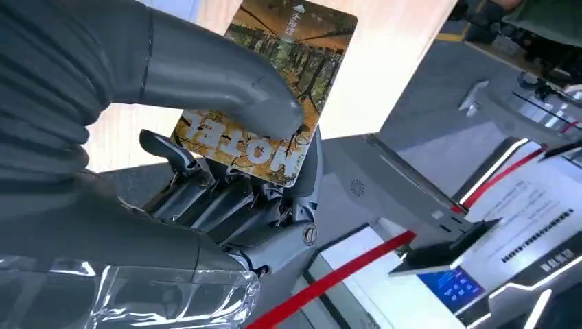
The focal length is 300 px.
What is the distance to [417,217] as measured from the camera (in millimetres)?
1277

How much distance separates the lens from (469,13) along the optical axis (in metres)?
1.87

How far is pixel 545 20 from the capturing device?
63.5cm

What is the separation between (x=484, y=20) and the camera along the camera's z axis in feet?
6.12

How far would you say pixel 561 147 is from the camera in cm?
264.1
